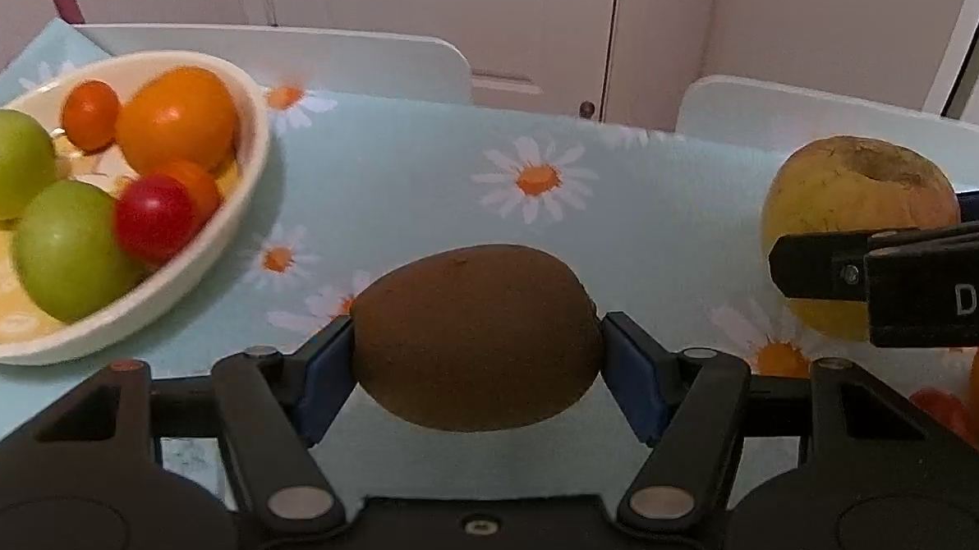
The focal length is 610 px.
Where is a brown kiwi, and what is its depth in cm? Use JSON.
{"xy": [478, 336], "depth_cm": 12.4}
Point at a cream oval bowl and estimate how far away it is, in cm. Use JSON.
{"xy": [224, 228], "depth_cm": 20.4}
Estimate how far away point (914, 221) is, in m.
0.144
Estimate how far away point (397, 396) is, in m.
0.130
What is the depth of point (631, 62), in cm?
121.2
